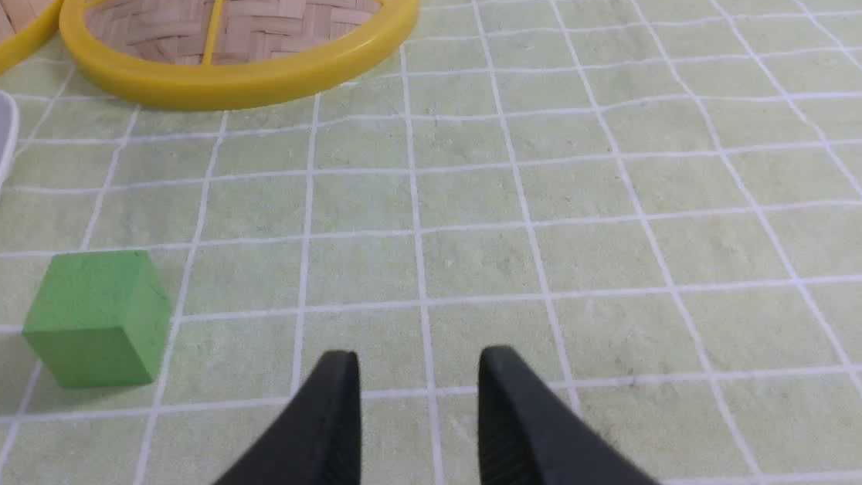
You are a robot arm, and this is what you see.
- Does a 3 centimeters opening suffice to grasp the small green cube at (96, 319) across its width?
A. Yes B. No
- B
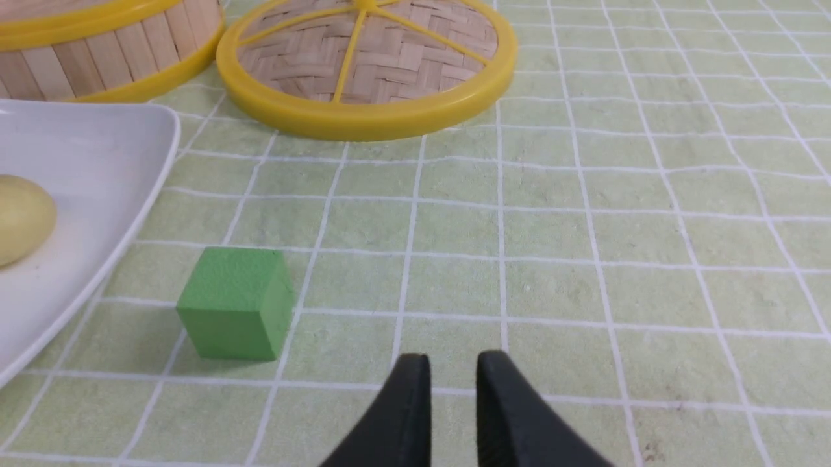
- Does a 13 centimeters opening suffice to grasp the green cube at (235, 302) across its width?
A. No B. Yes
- B
